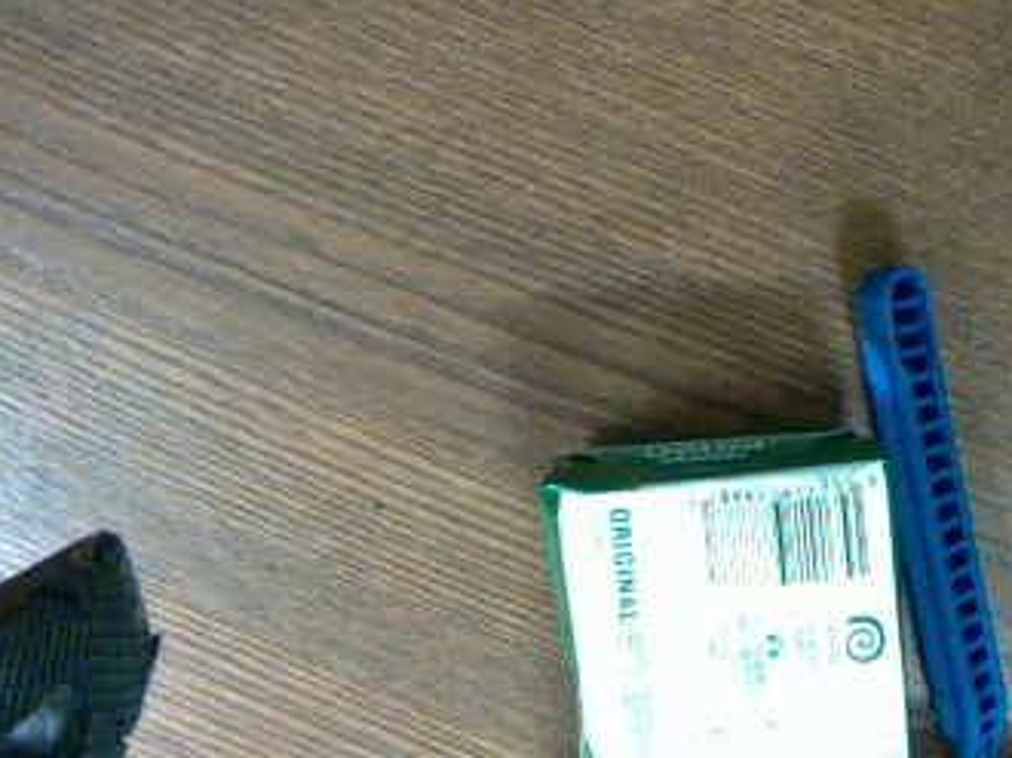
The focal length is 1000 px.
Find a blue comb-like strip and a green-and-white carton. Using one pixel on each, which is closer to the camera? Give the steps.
Blue comb-like strip: pixel (893, 293), depth ≈ 17.4 cm
Green-and-white carton: pixel (725, 556), depth ≈ 15.4 cm
Depths: 15.4 < 17.4
Closer to the camera: green-and-white carton
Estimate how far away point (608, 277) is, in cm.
18.2
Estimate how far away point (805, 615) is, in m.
0.154
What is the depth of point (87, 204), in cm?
18.1
